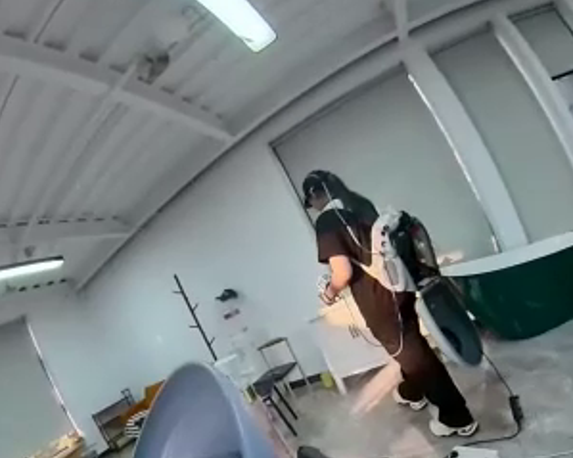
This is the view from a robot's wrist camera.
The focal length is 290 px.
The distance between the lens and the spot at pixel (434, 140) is 266.1 centimeters.
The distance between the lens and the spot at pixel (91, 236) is 315.7 centimeters.
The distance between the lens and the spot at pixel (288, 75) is 284.1 centimeters.
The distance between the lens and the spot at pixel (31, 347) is 335.9 centimeters.
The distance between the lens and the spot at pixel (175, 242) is 359.0 centimeters.
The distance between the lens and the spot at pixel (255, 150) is 325.9 centimeters.
